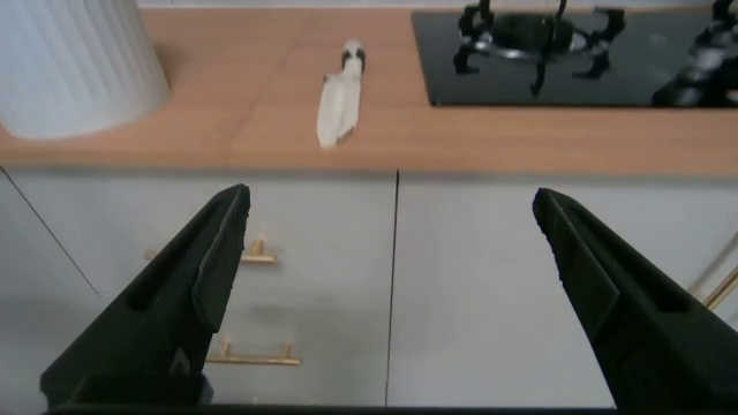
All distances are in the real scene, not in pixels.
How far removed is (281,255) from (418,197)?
0.613ft

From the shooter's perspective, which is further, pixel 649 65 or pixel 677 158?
pixel 649 65

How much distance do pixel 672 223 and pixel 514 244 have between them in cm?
16.9

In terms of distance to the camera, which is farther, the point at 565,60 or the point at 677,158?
the point at 565,60

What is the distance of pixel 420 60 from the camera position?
51.8 cm

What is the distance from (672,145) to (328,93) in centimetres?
35.9

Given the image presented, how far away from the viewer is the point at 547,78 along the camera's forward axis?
476 mm

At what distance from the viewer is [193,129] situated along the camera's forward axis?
38.5 centimetres

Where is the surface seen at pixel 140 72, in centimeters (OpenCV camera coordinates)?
(-24.3, -14.4, 39.9)

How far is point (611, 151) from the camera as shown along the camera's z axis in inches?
14.26

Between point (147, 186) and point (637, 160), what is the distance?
1.570ft

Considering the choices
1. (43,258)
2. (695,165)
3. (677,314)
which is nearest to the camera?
(677,314)

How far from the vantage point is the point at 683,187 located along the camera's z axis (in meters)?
0.374

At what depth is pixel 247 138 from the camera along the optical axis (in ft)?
1.213

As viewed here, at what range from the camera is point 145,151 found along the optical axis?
34.8cm

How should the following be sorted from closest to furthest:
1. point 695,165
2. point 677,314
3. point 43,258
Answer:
point 677,314 < point 695,165 < point 43,258

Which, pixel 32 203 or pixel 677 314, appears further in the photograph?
pixel 32 203

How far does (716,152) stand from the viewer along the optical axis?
36.2 cm

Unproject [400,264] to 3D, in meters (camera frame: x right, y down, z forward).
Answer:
(0.042, 0.072, 0.468)

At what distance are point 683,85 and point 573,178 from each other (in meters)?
0.245

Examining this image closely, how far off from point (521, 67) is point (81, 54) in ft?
1.639

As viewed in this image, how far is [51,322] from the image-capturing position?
2.063 ft

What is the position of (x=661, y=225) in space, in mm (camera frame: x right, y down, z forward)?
(326, 21, 412)
